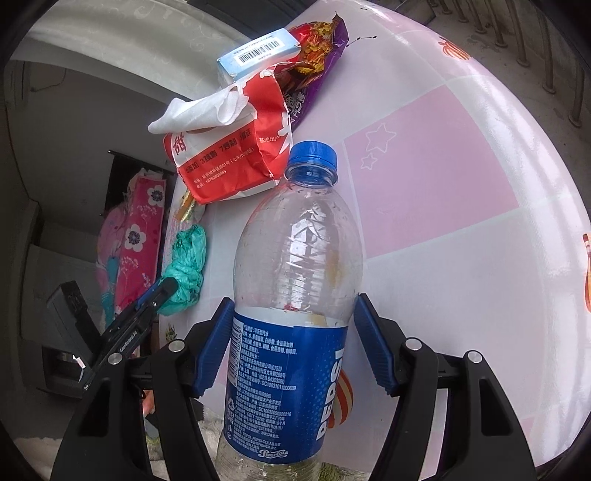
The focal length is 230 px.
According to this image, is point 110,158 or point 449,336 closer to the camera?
point 449,336

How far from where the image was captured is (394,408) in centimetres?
9.4

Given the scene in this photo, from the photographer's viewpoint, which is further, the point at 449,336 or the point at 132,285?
the point at 132,285

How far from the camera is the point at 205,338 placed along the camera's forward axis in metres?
0.080

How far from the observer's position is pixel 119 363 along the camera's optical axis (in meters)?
0.055

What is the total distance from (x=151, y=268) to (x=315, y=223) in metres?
2.170

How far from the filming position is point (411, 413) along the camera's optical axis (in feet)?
0.140

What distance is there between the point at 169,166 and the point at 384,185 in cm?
249.5

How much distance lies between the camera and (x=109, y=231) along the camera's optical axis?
192.6 centimetres

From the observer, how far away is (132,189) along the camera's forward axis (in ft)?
6.348

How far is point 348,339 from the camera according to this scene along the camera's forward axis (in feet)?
0.420

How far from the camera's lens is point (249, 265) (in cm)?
9.9

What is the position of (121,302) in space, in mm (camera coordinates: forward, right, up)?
(1493, -1485, -503)

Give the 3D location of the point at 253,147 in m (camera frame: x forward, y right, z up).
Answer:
(0.182, -0.035, 0.084)

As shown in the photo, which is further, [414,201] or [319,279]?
[414,201]

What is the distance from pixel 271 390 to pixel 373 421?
2.92 inches

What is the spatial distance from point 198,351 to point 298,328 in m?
0.040
